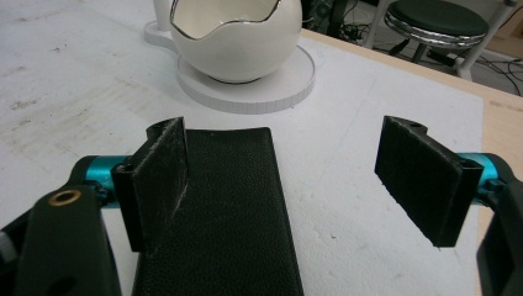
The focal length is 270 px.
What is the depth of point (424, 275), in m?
0.176
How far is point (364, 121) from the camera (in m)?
0.282
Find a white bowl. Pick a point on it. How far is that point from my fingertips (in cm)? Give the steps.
Where the fingertips would meet: at (282, 163), depth ≈ 11.2 cm
White bowl: at (237, 35), depth ≈ 22.3 cm
Forward = object depth - fingertip depth = 22.3 - 11.2 = 11.1 cm
Right of the fingertips ≈ -2.9 cm
Down from the fingertips ≈ -10.0 cm
Total distance = √(forward² + right² + down²) = √(11.1² + (-2.9)² + (-10.0)²) = 15.2 cm
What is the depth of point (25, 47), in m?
0.343
